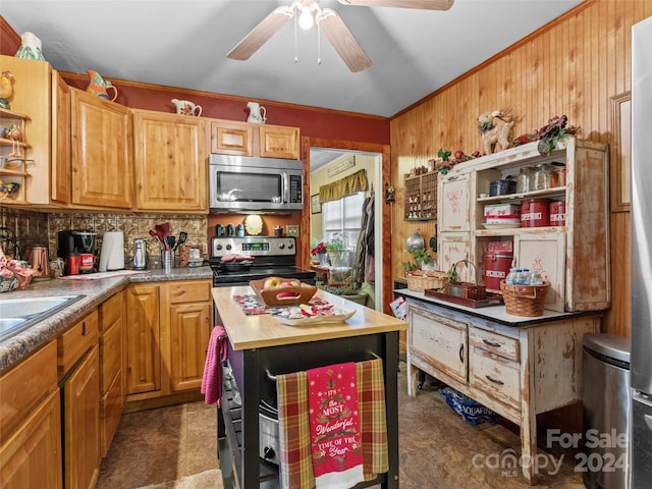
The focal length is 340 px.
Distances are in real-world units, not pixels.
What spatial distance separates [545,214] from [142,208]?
294 centimetres

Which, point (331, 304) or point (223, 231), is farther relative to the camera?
point (223, 231)

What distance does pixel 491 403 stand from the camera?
6.40 ft

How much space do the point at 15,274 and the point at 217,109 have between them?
2139 millimetres

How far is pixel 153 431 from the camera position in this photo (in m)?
2.26

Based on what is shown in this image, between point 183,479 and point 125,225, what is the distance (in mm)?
2132

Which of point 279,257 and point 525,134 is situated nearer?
point 525,134

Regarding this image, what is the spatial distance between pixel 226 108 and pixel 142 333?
2175 millimetres

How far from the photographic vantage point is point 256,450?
43.4 inches

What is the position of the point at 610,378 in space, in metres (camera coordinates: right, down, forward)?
(1.36, 0.64, 1.62)

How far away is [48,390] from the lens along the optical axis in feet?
3.60

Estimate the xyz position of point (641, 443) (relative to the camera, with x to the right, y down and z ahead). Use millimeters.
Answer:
(1234, 779, 1327)

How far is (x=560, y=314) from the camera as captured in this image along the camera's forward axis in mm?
1830

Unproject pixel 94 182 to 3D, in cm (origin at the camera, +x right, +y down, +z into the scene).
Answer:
(-169, -45, 247)

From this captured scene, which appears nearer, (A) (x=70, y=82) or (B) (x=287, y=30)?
(B) (x=287, y=30)

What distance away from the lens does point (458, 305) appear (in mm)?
2137

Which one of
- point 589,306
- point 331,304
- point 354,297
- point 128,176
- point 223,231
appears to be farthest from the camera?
point 354,297

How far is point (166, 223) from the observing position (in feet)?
10.1

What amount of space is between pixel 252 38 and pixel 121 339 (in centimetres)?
209

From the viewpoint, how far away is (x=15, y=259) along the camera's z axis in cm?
219

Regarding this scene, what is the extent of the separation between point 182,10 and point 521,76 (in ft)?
7.55

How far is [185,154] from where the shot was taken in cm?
290

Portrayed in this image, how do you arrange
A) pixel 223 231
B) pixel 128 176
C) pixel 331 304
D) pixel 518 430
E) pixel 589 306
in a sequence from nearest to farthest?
1. pixel 331 304
2. pixel 589 306
3. pixel 518 430
4. pixel 128 176
5. pixel 223 231
